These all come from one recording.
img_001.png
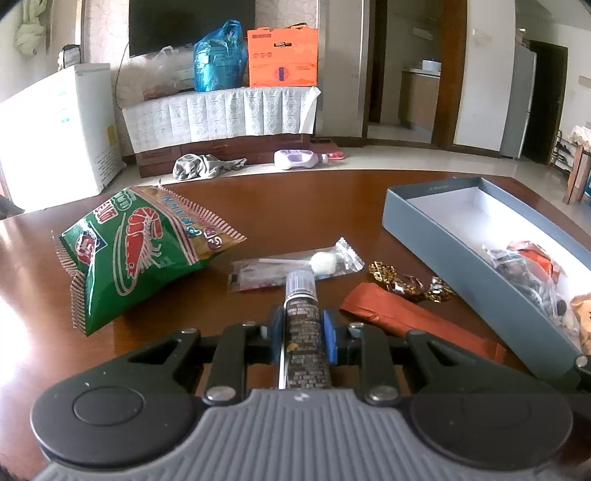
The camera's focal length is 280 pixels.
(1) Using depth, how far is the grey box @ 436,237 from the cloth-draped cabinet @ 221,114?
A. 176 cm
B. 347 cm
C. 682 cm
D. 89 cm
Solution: A.
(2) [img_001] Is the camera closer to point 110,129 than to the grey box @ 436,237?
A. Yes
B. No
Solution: B.
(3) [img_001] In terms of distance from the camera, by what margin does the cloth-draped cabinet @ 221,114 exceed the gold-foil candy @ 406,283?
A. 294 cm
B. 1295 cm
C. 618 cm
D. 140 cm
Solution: D.
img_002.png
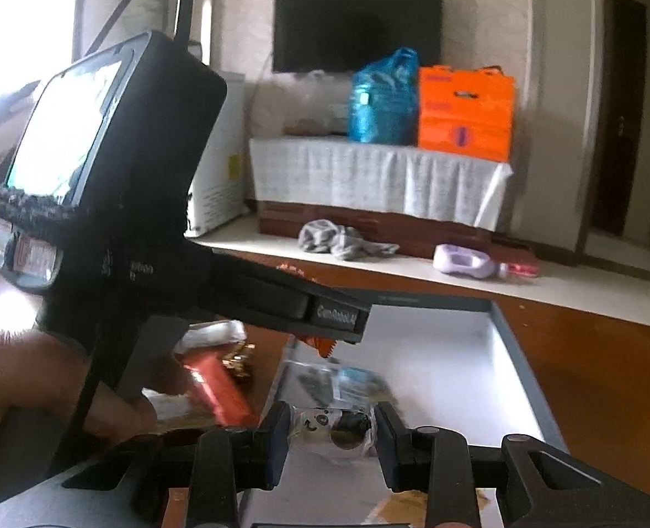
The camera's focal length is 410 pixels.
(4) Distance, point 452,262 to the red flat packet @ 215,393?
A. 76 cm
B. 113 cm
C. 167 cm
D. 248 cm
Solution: C.
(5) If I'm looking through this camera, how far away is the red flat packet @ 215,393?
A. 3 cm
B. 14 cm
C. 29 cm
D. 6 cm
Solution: C.
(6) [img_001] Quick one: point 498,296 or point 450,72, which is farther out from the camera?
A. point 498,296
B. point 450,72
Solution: B.
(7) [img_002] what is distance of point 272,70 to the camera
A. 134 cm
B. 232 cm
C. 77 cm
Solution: B.
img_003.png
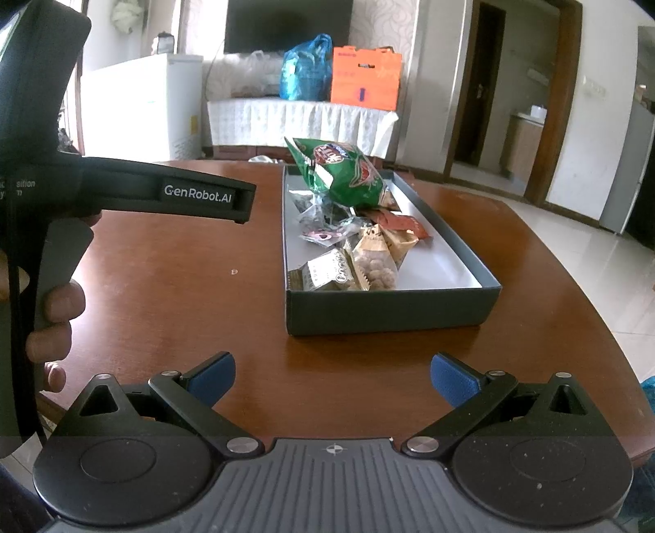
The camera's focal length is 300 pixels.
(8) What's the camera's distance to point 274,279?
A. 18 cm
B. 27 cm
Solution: B.
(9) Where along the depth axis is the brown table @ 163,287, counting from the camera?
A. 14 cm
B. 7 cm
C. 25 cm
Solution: C.
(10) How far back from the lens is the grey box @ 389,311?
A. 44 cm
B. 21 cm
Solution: B.
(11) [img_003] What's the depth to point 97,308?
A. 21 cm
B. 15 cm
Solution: A.
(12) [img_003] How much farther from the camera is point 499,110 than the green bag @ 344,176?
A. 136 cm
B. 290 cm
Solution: B.
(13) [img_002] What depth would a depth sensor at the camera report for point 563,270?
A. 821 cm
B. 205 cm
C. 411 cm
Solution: B.
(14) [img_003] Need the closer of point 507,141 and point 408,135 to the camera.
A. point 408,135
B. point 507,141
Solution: A.
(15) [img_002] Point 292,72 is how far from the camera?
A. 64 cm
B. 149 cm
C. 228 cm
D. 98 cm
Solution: C.
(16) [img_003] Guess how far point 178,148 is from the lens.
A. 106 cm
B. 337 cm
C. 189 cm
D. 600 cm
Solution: C.
